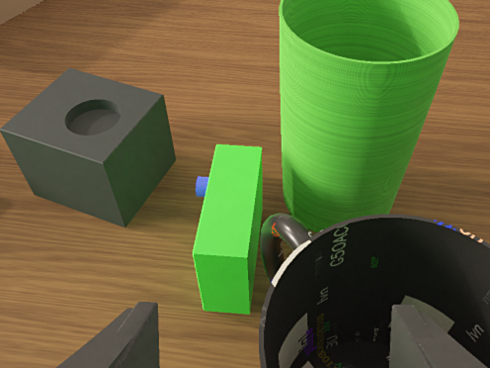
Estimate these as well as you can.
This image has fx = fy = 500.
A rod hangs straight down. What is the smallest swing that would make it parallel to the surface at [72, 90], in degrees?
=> 90 degrees
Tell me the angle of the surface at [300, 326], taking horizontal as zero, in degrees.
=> 84 degrees
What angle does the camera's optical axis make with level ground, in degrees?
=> 49 degrees
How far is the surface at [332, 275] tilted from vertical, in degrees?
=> 4 degrees
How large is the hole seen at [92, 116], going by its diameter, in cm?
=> 3 centimetres
